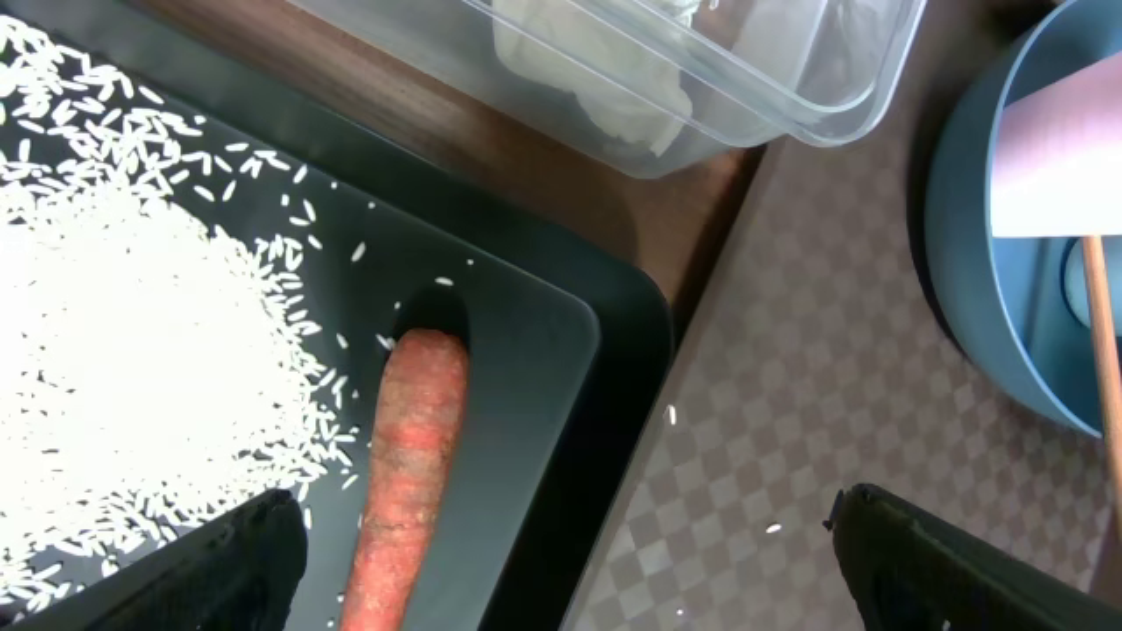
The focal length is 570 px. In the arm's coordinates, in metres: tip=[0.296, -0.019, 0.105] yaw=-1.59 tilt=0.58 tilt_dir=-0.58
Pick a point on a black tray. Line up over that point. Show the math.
Black tray: at (546, 353)
Spot straight below the gripper: (468, 428)
Error right in the image ≈ 0.032 m
Error up in the image ≈ 0.024 m
Image right, in the arm's axes = (cos(yaw), sin(yaw)) = (cos(-1.59), sin(-1.59)) = (-0.019, -1.000)
Image up, in the arm's axes = (-sin(yaw), cos(yaw)) = (1.000, -0.019)
Move = error right · image right + error up · image up = 0.032 · (-0.019, -1.000) + 0.024 · (1.000, -0.019) = (0.023, -0.032) m
Goal = tip + move = (0.296, -0.019) + (0.023, -0.032) = (0.319, -0.051) m
Distance to move = √(0.023² + (-0.032)²) = 0.039 m
Lined up already (within 0.02 m)? 0.039 ≥ 0.02, so no
